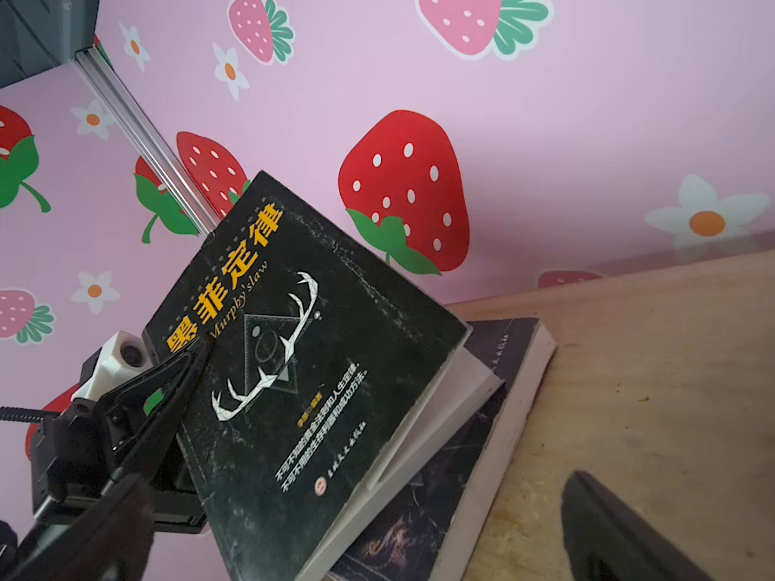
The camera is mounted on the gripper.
**How far apart sideways are the gripper tips and the black book at (x=341, y=382), and in what direction in millimeters?**
8 mm to the left

**how far is the black book at (x=341, y=382) in front of gripper along the direction its pointing
Give it in millimeters.**
77 mm

